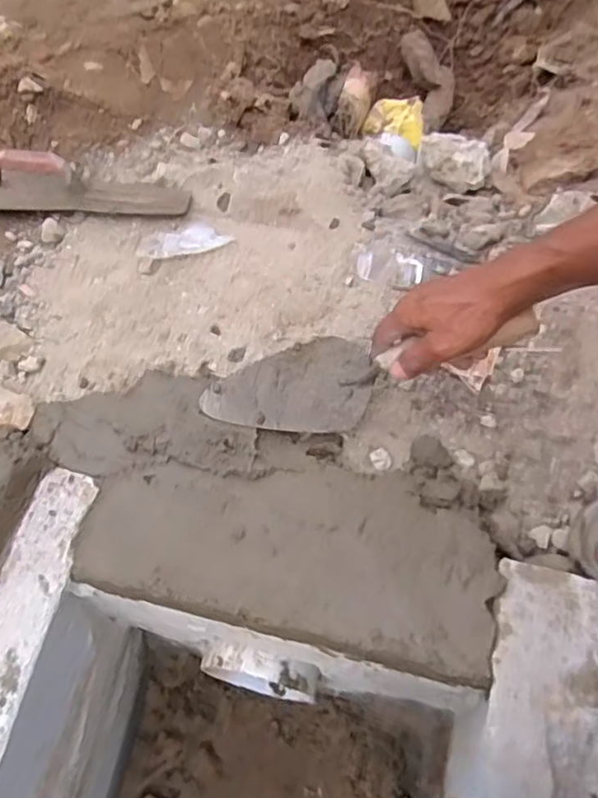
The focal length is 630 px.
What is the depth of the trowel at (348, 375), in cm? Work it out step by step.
Edge pixels: (211, 384), (510, 345)
True span: about 27.7 cm
Span in the image = sqrt((510 - 211)^2 + (384 - 345)^2) = 302 px
Depth = focal length * true span / span in the image = 630 * 27.7 / 302 = 57.8 cm
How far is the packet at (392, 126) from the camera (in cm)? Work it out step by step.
Edge pixels: (412, 97), (412, 162)
True span: about 10.8 cm
Span in the image = 162 - 97 = 65 px
Depth = focal length * true span / span in the image = 630 * 10.8 / 65 = 104.7 cm
